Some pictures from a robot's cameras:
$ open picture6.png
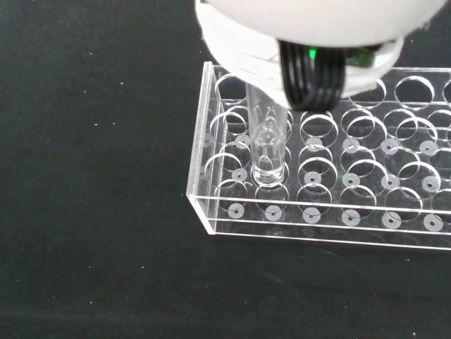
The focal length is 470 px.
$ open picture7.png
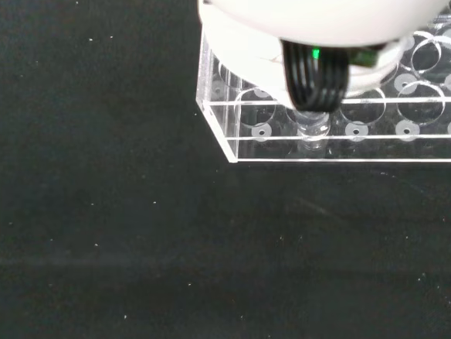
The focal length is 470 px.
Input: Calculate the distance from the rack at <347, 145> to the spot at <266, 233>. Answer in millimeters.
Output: 60mm
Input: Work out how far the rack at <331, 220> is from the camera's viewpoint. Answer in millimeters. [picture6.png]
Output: 293mm
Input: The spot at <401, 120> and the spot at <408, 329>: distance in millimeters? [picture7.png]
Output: 98mm
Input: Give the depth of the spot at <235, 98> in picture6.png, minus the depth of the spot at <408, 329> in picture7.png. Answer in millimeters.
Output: 126mm
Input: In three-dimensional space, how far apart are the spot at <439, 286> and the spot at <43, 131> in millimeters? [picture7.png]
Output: 221mm
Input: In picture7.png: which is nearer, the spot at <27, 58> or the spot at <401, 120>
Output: the spot at <401, 120>
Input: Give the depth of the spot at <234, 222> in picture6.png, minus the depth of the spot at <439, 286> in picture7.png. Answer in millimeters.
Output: 89mm
